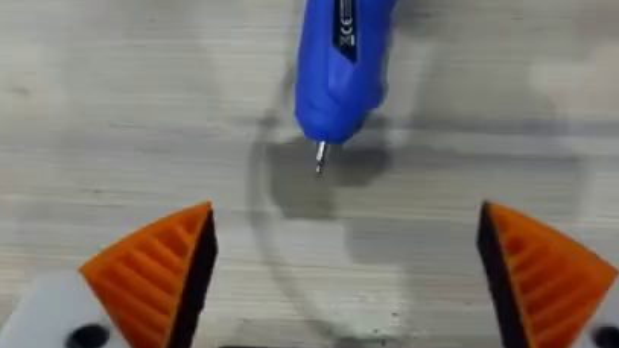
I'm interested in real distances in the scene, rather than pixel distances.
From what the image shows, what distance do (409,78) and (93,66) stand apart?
192mm

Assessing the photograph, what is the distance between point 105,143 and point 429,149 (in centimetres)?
20.3

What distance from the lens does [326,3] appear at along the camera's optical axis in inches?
11.32

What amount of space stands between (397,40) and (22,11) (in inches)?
8.84

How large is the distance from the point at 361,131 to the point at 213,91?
0.09 m

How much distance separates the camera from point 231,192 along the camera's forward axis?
35.7cm

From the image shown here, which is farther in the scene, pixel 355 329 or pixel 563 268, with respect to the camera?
pixel 355 329

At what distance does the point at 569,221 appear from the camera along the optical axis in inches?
13.44

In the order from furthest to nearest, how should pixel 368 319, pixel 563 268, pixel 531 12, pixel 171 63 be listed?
pixel 368 319 > pixel 171 63 > pixel 531 12 > pixel 563 268

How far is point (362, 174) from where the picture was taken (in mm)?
347

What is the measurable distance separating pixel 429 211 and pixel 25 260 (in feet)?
0.89

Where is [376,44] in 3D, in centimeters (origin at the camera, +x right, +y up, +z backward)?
(3.5, 6.8, -29.3)

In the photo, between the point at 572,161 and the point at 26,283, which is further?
the point at 26,283

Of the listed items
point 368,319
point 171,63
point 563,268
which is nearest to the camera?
point 563,268

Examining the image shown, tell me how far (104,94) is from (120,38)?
0.119ft

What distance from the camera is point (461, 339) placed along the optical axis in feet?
1.20

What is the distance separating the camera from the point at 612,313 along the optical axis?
13.9 cm

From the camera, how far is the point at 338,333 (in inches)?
14.68

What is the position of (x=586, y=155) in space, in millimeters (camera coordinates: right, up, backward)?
(168, 11, -332)

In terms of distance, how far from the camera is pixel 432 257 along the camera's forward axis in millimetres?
355

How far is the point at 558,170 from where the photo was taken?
0.34m

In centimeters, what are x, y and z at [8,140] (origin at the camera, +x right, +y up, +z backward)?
(-19.0, 2.1, -36.3)

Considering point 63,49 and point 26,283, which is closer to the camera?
point 63,49
